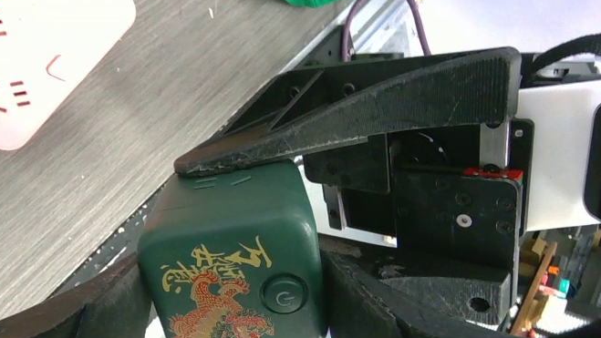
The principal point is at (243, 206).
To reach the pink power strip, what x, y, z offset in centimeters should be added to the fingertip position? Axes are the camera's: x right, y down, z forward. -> (-12.8, -12.0, 9.0)
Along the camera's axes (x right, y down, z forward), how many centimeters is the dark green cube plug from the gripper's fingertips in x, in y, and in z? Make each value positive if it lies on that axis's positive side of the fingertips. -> (-0.2, -0.8, -3.3)
